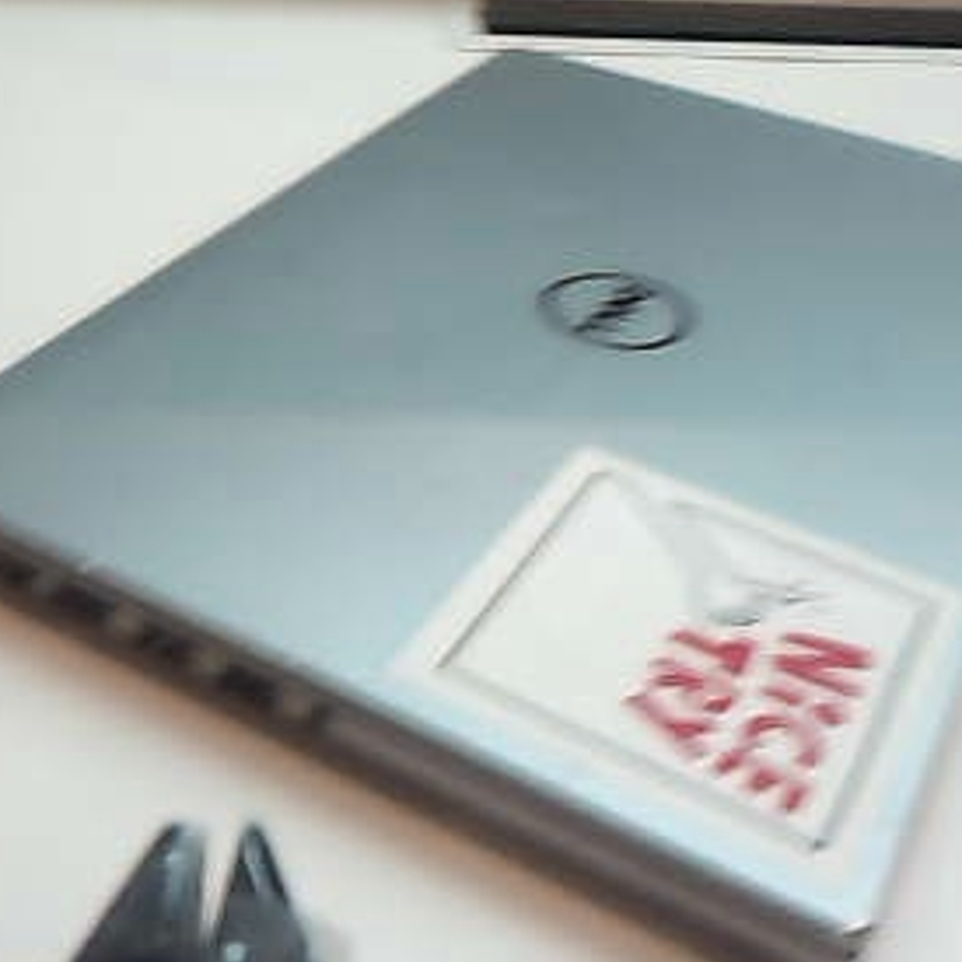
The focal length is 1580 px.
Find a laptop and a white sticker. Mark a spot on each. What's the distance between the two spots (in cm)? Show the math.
Laptop: pixel (568, 467), depth ≈ 37.2 cm
White sticker: pixel (715, 652), depth ≈ 31.9 cm
Offset across the image ≈ 3.8 cm
Depth offset = 37.2 - 31.9 = 5.3 cm
Total distance = √(offset across the image² + depth offset²) = √(3.8² + 5.3²) = 6.5 cm
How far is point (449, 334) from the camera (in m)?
0.421
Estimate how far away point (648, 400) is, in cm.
39.8
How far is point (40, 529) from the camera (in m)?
0.341
